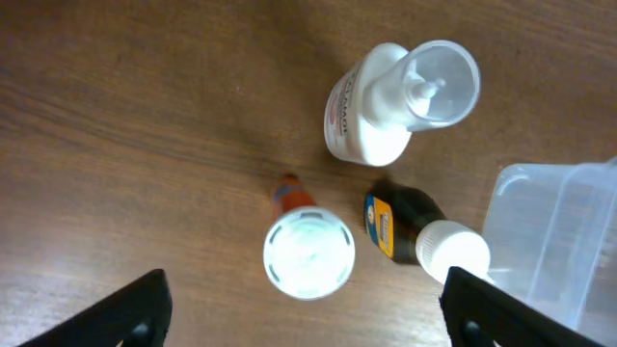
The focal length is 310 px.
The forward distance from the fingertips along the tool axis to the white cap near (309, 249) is 0.8 inches.
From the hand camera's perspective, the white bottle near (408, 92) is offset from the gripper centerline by 2.0 inches up.
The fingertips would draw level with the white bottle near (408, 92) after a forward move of 1.5 inches.
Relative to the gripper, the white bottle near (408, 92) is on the right.
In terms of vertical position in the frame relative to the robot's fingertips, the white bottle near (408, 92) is further up.
